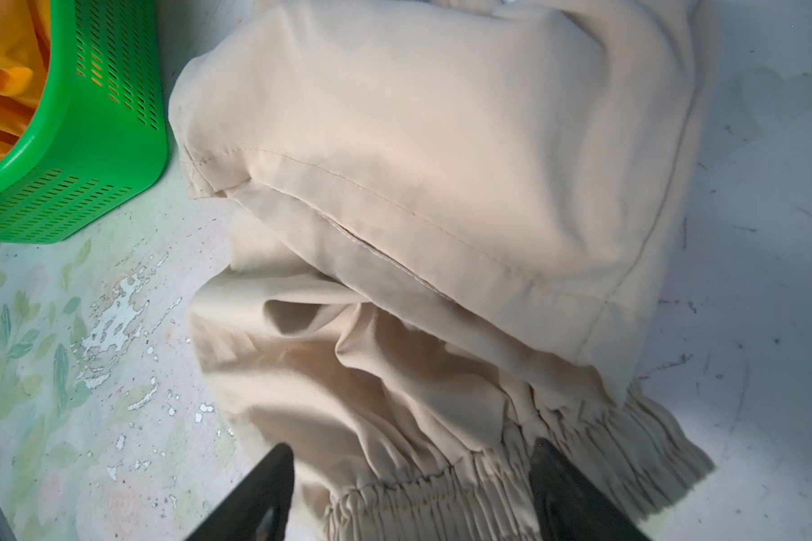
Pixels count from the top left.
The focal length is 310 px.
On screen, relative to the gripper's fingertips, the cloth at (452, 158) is higher.
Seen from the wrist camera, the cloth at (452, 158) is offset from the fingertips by 0.8 inches right.
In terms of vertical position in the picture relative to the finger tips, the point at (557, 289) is further up.
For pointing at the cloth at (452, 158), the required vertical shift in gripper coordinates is up.
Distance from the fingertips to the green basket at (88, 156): 13.0 inches.
